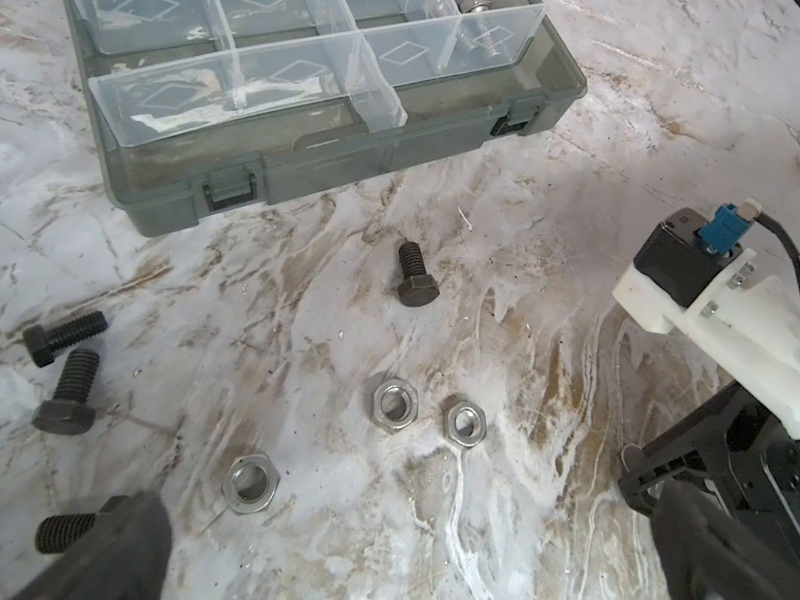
Question: Tell me whether the grey organizer box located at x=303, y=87 is above or below the gripper axis in the wrist view, and how far. (Unit: millimeters) No need to be exact.
Answer: Up by 21 mm.

Question: Estimate how far from the lens the matte black hex screw located at x=416, y=290 is. (Unit: millimeters) No need to be exact.
Answer: 279 mm.

Question: I want to know how far the grey organizer box is from the camera. (Unit: millimeters) No need to be exact.
Answer: 318 mm.

Question: Does reaching the grey organizer box mean moving the hand left or right?
Answer: Left.

